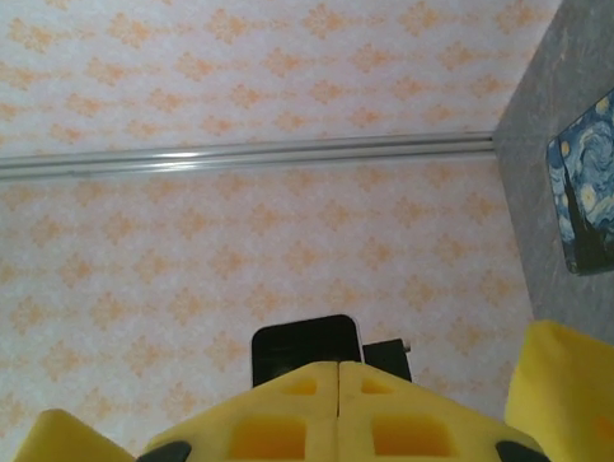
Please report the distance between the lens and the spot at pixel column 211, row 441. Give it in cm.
6.8
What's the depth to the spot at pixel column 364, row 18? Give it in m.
0.614
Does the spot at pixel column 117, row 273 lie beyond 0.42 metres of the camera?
yes
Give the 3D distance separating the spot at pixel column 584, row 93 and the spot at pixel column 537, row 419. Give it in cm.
52.5
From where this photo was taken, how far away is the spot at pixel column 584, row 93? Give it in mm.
522
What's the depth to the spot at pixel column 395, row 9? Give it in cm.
59.9
